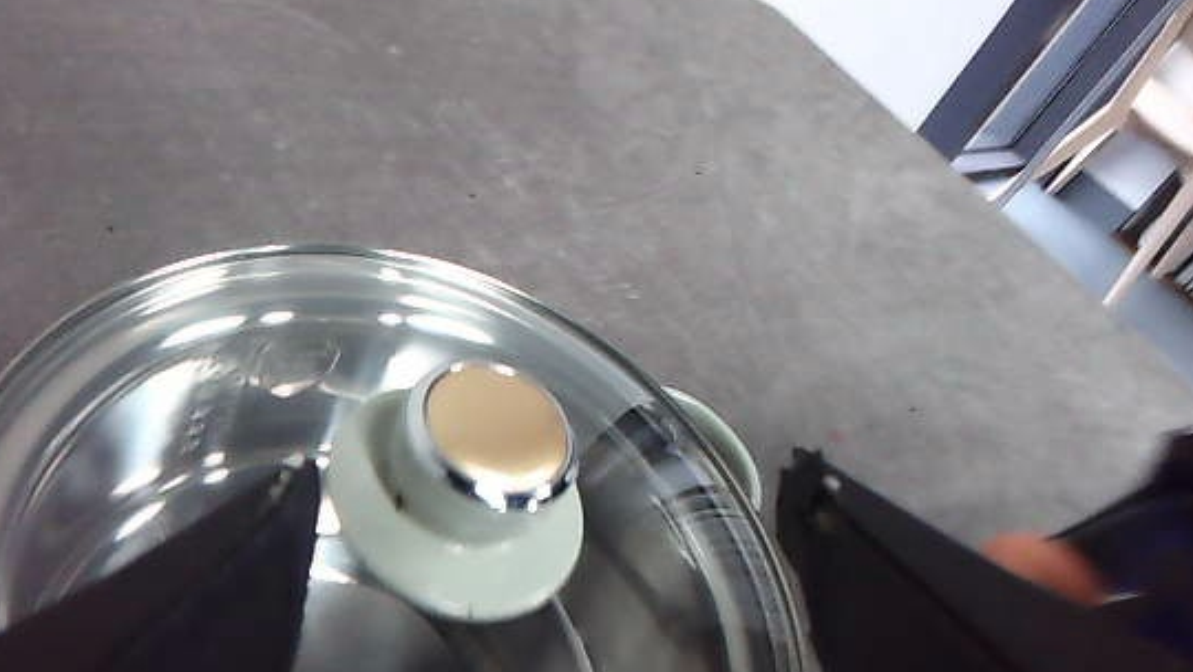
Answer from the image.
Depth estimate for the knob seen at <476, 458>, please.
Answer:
It's roughly 0.244 metres from the lens.
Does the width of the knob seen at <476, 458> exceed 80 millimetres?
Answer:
no
